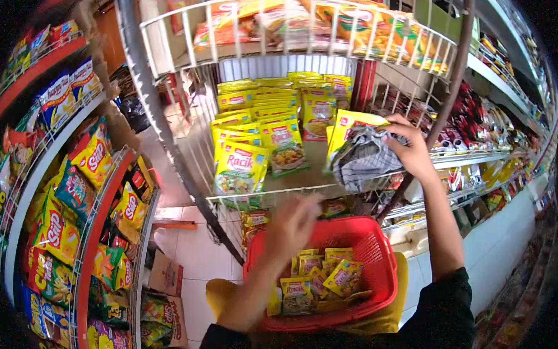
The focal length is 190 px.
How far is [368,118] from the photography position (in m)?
0.286

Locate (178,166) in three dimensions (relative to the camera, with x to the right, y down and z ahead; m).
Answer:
(-0.146, -0.012, 0.252)

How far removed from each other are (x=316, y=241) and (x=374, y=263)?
22.6 centimetres

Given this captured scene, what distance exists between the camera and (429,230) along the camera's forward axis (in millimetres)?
270

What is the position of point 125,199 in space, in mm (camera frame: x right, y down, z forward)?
(-644, 103, 608)

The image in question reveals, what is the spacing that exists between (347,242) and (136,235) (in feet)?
2.819

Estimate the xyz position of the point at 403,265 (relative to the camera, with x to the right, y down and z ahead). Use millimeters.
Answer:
(436, 316, 510)

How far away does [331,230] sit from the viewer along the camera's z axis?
2.035 ft

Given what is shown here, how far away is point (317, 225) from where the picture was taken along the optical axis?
2.125 feet

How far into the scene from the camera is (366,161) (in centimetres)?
32.5

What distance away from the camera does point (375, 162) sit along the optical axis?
32.4 cm

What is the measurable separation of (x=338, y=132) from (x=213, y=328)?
46.8 centimetres

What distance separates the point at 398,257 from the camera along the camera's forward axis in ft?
1.745

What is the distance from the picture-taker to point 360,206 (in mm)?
670

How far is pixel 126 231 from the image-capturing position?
0.561 meters
